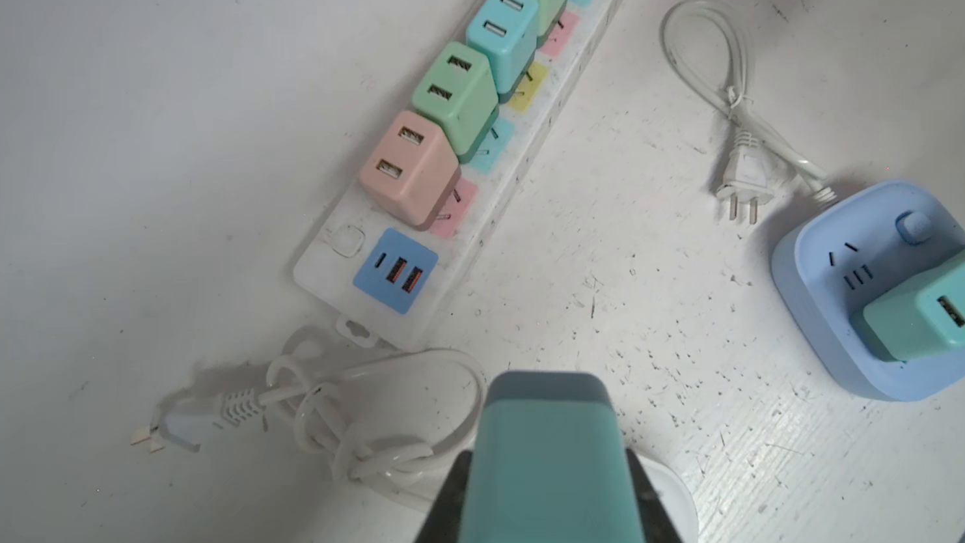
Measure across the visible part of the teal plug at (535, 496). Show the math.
Actual size ~ 2.6 cm
Edges: (466, 496), (634, 496)
Size in pixels = 634 - 466 = 168 px
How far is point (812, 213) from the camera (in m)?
0.277
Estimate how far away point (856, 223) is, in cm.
24.3
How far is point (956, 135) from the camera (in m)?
0.294
